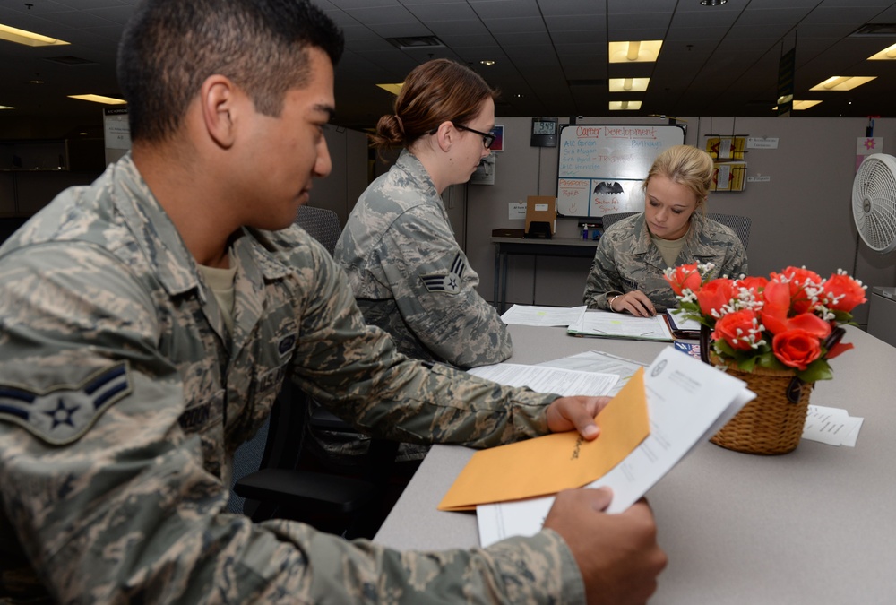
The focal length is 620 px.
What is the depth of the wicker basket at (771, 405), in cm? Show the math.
Opposite edges: (770, 370), (751, 454)
Real size ≈ 12.0 cm
Size in pixels = √((770 - 751)² + (454 - 370)²) = 86 px
Distance from the camera = focal length × real size / size in pixels = 620 × 12.0 / 86 = 86.5 cm
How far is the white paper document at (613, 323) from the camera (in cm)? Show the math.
Opposite edges: (567, 327), (671, 334)
Real size ≈ 28.3 cm
Size in pixels = √((671 - 567)² + (334 - 327)²) = 104 px
Distance from the camera = focal length × real size / size in pixels = 620 × 28.3 / 104 = 168.7 cm
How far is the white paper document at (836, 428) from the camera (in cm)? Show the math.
Opposite edges: (805, 420), (859, 432)
Real size ≈ 8.9 cm
Size in pixels = √((859 - 805)² + (432 - 420)²) = 55 px
Distance from the camera = focal length × real size / size in pixels = 620 × 8.9 / 55 = 100.3 cm
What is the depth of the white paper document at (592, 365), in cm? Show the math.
Opposite edges: (539, 365), (644, 365)
Real size ≈ 22.3 cm
Size in pixels = 644 - 539 = 105 px
Distance from the camera = focal length × real size / size in pixels = 620 × 22.3 / 105 = 131.7 cm
